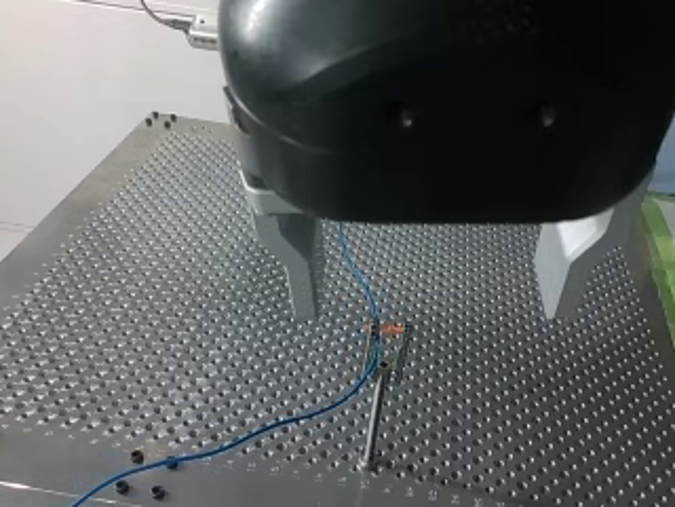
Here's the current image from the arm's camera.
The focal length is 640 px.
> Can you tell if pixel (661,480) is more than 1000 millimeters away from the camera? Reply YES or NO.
NO
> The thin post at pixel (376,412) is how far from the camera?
535 millimeters
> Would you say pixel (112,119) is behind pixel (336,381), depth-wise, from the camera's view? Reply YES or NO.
YES
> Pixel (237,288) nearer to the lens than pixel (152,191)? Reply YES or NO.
YES
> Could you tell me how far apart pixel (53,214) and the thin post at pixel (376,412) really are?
544 millimeters
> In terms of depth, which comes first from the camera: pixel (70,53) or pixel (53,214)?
pixel (53,214)
